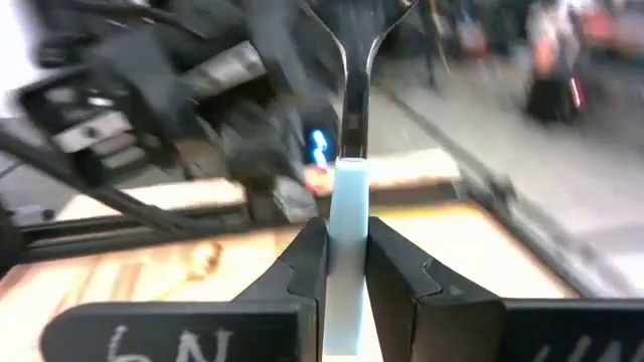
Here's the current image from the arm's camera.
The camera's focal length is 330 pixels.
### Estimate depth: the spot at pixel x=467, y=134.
3.02 m from the camera.

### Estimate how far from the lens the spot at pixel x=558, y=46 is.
Estimated at 3.12 m.

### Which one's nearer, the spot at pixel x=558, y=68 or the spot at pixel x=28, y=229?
I'd say the spot at pixel x=28, y=229.

